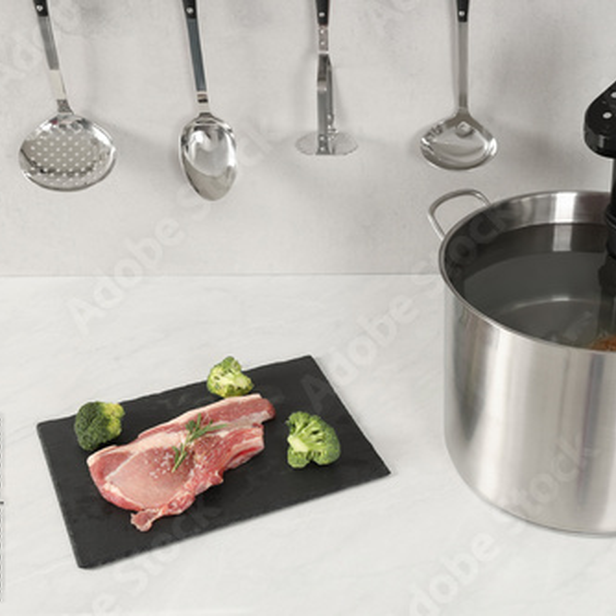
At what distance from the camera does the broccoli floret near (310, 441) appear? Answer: 1.43 m
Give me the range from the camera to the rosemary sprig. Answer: 1.43 m
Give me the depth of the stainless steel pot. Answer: 1.29 m
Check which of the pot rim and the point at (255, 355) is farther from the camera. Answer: the point at (255, 355)
